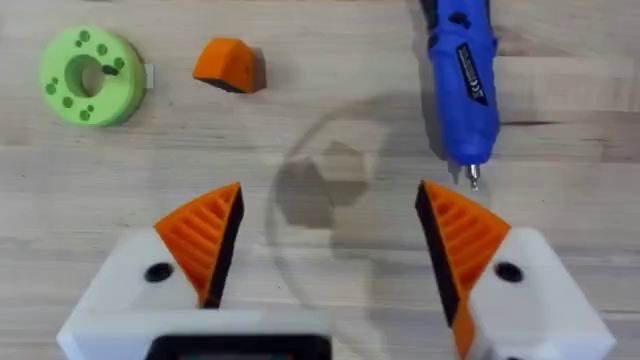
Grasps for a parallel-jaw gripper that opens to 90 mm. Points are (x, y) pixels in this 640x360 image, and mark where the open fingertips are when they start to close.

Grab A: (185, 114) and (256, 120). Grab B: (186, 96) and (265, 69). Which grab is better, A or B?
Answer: B

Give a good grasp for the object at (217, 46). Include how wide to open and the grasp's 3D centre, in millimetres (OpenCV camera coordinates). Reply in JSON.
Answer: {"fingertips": [[187, 60], [259, 70]], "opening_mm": 56, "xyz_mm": [-77, -83, 279]}

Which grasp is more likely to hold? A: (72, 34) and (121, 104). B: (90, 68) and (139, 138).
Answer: B

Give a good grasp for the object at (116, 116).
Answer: [[97, 77], [106, 19]]

